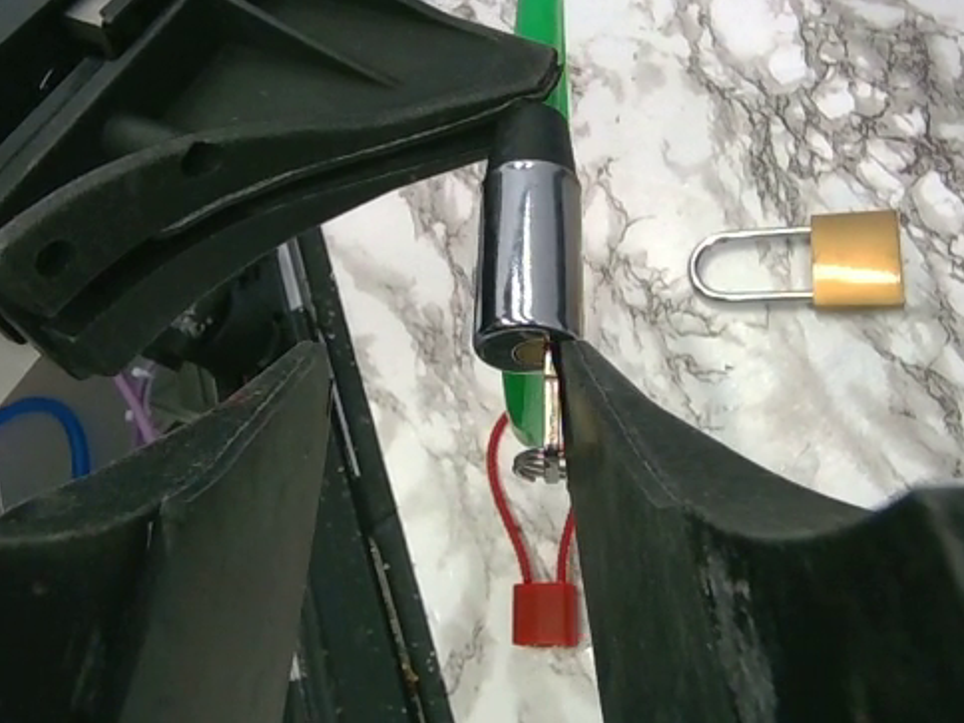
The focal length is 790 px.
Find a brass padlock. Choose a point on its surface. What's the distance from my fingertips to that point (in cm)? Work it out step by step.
Where the fingertips would meet: pixel (443, 358), depth ≈ 14.9 cm
Brass padlock: pixel (857, 269), depth ≈ 42.5 cm
Ahead = object depth - fingertip depth = 42.5 - 14.9 = 27.6 cm
Right of the fingertips ≈ 21.5 cm
Down from the fingertips ≈ -1.2 cm
Distance = sqrt(ahead^2 + right^2 + down^2) = sqrt(27.6^2 + 21.5^2 + (-1.2)^2) = 35.0 cm
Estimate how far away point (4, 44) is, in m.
0.148
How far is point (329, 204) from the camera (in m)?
0.181
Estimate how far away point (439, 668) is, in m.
0.439
